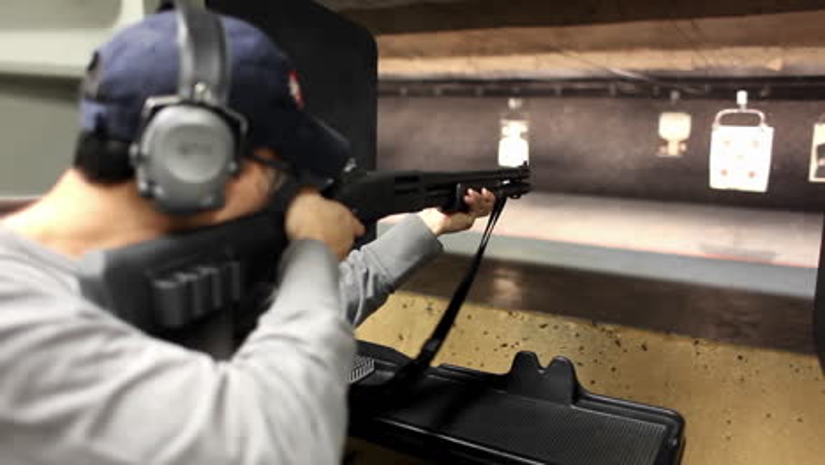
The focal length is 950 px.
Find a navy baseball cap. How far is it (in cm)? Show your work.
Location: (247, 92)
Edges: (92, 60), (346, 141)
Apparent size = sqrt((346 - 92)^2 + (141 - 60)^2) = 267 px
Actual size: about 27.5 cm
Depth = focal length * actual size / apparent size = 950 * 27.5 / 267 = 97.8 cm
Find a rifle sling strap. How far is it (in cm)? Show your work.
Location: (450, 310)
Edges: (399, 386), (506, 198)
Apparent size = sqrt((506 - 399)^2 + (386 - 198)^2) = 216 px
Actual size: about 35.2 cm
Depth = focal length * actual size / apparent size = 950 * 35.2 / 216 = 154.8 cm
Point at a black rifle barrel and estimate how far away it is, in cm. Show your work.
Location: (425, 189)
Edges: (334, 198), (529, 177)
Apparent size = sqrt((529 - 334)^2 + (198 - 177)^2) = 196 px
Actual size: about 29.6 cm
Depth = focal length * actual size / apparent size = 950 * 29.6 / 196 = 143.5 cm
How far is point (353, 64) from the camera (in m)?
1.785
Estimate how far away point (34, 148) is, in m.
1.426
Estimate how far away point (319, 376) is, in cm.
95.5
